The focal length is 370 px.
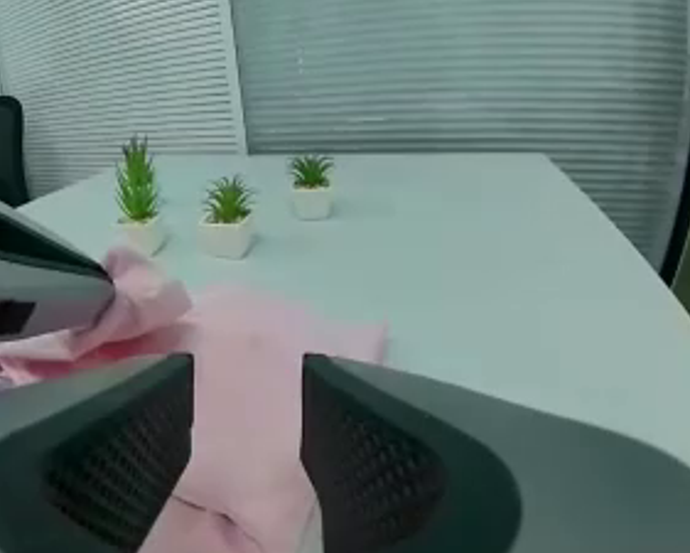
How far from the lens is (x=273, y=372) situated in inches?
9.93

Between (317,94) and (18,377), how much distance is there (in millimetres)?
791

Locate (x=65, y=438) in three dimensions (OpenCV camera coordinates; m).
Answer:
(-0.051, 0.035, 0.059)

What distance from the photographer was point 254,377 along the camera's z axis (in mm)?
246

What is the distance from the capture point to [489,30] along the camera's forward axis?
66.9 cm

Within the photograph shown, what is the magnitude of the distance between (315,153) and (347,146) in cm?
8.2

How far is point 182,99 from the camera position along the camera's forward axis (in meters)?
0.844

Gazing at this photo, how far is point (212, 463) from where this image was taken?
184 mm

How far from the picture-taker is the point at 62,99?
908 mm

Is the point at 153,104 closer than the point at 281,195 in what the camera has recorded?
No

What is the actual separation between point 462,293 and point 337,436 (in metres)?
0.266

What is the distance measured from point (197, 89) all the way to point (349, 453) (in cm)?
96.9

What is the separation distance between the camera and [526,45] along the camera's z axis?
674mm

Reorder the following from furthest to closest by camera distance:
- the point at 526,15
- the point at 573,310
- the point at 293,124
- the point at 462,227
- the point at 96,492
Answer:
1. the point at 293,124
2. the point at 526,15
3. the point at 462,227
4. the point at 573,310
5. the point at 96,492

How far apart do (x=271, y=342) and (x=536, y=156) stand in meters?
0.667

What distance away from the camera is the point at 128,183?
1.265 ft

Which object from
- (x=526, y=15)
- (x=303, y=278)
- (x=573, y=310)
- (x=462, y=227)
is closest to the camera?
(x=573, y=310)

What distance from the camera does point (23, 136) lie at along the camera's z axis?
930 millimetres

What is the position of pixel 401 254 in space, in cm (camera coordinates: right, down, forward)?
(6.1, -2.3, 41.1)

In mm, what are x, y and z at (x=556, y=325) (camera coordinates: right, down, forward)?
(169, 44, 303)

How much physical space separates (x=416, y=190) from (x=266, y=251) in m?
0.272

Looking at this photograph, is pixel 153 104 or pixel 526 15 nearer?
pixel 526 15

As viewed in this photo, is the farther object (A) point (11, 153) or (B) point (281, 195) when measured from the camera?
(A) point (11, 153)
